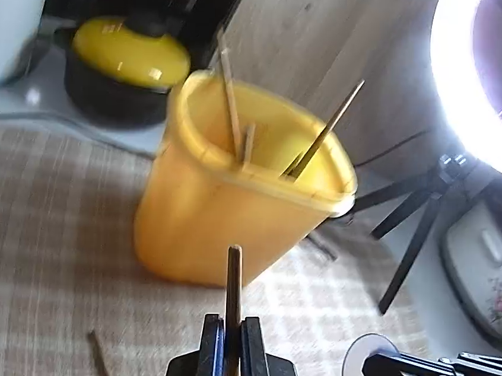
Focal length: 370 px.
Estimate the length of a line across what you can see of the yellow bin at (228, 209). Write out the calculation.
Real span ≈ 17.8 cm
Opposite edges: (221, 287), (277, 94)
Span in the image = √((277 - 221)² + (287 - 94)²) = 201 px
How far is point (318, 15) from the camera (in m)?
0.435
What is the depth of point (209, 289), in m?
0.333
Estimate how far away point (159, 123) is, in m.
0.425
